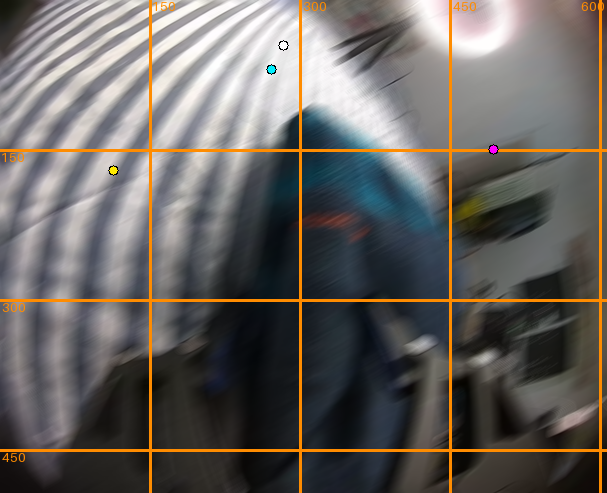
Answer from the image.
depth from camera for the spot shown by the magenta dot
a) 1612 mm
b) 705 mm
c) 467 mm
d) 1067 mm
a) 1612 mm
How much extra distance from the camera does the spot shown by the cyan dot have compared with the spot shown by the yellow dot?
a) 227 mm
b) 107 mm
b) 107 mm
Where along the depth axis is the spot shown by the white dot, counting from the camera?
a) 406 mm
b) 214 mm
b) 214 mm
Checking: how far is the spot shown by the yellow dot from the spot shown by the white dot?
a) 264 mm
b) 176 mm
a) 264 mm
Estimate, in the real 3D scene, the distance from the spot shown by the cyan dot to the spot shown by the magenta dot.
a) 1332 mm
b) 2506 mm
b) 2506 mm
